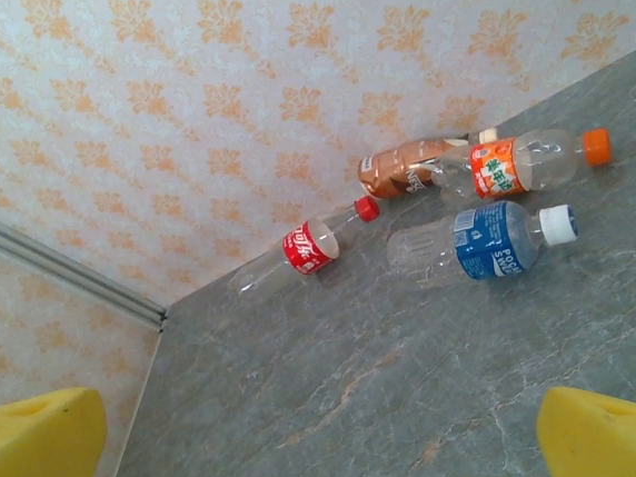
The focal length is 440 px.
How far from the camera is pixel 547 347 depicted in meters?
0.336

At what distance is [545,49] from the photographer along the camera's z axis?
17.55 inches

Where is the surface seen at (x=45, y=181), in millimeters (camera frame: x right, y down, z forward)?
(-415, -86, 658)

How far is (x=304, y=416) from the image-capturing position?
1.540 ft

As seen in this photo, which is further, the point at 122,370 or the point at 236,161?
the point at 122,370

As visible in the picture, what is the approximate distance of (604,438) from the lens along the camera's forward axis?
0.241ft

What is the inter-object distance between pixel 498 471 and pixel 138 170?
56.8cm

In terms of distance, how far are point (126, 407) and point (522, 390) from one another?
0.730 meters

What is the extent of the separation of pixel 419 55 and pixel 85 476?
47.5 centimetres

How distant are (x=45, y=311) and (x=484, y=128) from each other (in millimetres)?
773

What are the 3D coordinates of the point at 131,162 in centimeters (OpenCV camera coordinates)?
(-26.3, -10.7, 61.4)

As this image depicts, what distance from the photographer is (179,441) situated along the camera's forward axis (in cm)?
59.9

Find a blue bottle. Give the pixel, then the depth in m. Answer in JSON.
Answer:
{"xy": [494, 242], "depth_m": 0.354}

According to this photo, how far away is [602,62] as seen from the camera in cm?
44.9

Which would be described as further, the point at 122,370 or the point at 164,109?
the point at 122,370

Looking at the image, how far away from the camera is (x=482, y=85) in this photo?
481 mm

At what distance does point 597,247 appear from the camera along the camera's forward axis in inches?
13.87

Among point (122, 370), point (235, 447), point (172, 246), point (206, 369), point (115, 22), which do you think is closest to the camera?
point (115, 22)
